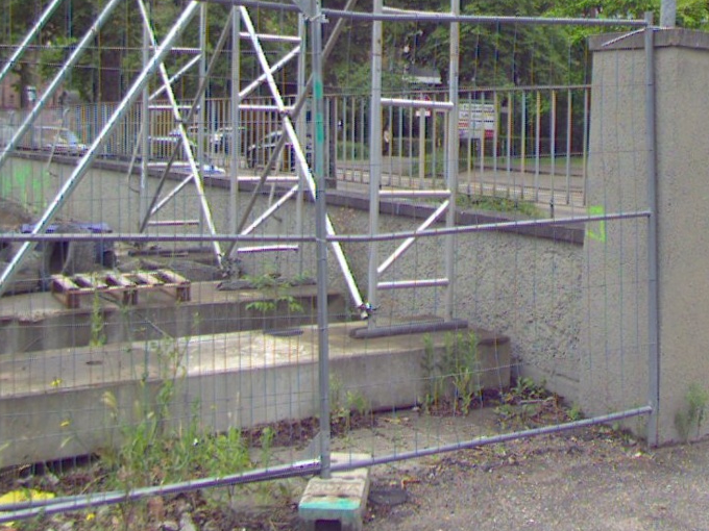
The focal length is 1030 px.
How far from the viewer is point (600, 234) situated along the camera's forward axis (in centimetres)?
513

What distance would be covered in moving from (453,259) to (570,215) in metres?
1.14

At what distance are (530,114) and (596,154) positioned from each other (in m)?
0.95

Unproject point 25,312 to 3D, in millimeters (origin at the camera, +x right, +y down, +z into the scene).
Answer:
(-1981, 261, 6427)

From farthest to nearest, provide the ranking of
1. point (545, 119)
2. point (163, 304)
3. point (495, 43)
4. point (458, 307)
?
point (495, 43) > point (163, 304) > point (458, 307) > point (545, 119)

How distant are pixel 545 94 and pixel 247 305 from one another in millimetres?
2590

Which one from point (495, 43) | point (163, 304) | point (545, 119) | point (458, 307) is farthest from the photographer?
point (495, 43)

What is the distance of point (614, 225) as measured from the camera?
199 inches

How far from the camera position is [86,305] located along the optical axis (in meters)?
5.67

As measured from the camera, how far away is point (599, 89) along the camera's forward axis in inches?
200

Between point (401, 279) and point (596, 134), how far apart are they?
141 centimetres

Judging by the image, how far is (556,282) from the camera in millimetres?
5571

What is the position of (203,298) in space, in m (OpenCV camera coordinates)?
(-1.00, 0.20, 7.02)

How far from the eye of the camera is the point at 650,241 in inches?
190

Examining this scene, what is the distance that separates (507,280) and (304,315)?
6.35ft

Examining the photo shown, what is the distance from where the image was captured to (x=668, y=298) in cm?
485

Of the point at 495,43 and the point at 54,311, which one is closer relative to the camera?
the point at 54,311

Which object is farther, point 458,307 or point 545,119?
point 458,307

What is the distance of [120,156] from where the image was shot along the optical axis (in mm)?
12607

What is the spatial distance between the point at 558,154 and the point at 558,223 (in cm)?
43

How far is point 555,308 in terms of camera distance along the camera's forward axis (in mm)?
5587

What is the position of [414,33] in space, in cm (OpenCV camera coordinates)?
(262, -962, 4357)
